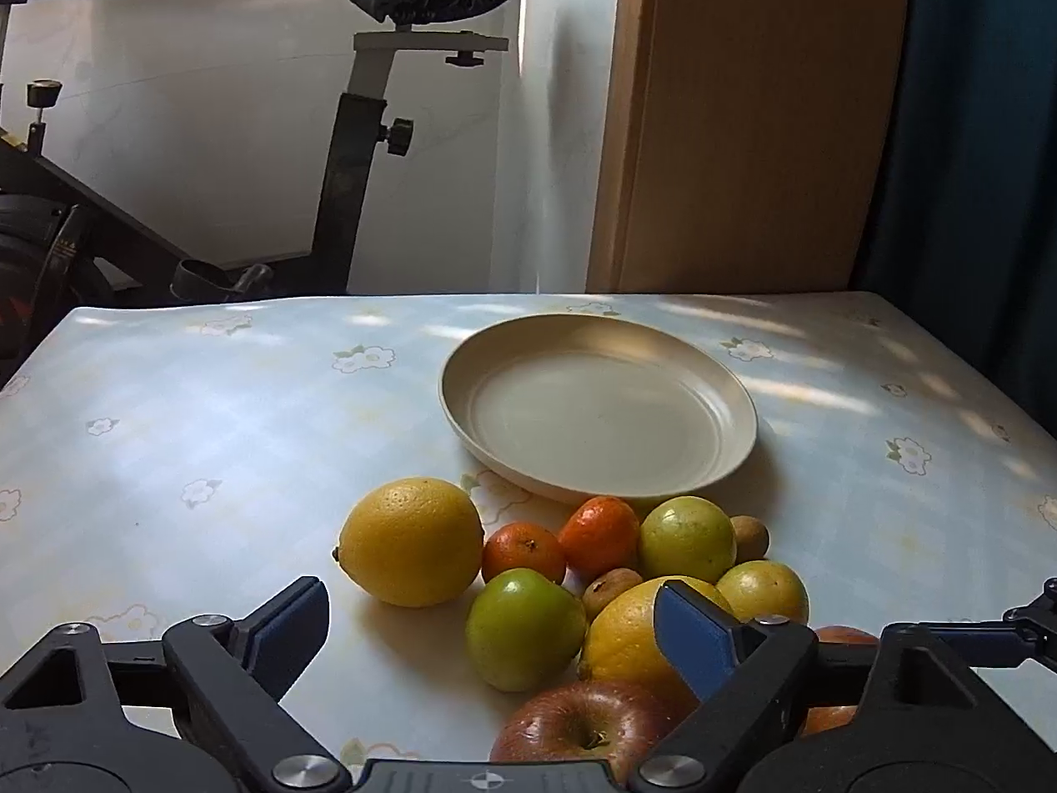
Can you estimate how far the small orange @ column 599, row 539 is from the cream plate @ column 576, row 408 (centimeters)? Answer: About 13.6 centimetres.
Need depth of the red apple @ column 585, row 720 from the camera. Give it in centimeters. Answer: It's about 18.0 centimetres away.
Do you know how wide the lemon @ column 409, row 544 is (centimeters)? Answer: About 5.8 centimetres.
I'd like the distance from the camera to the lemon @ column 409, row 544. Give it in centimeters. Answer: Roughly 24.3 centimetres.
